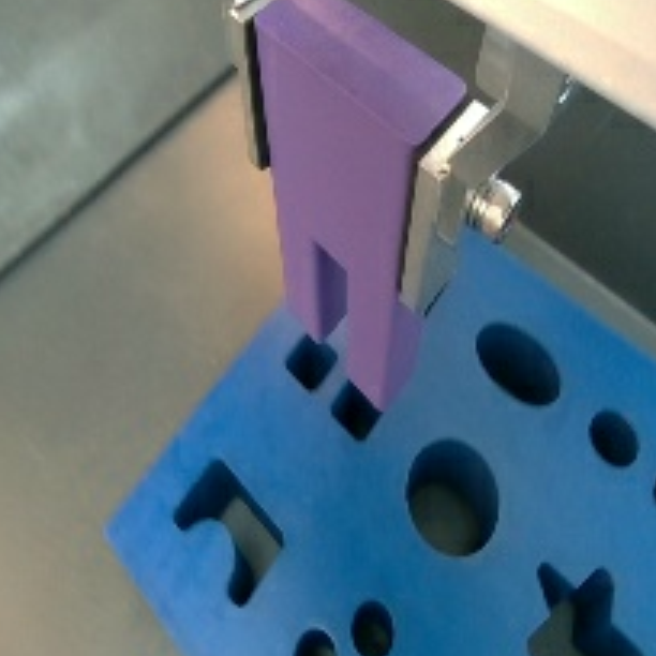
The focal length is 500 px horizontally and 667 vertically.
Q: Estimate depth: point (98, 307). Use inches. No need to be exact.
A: I'd estimate 14 inches.
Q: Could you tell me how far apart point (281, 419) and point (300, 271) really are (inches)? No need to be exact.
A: I get 4 inches.
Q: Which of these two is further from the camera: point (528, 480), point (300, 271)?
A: Point (528, 480).
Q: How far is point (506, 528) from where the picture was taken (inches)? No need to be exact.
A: 9 inches.
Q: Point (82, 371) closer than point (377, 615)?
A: No.
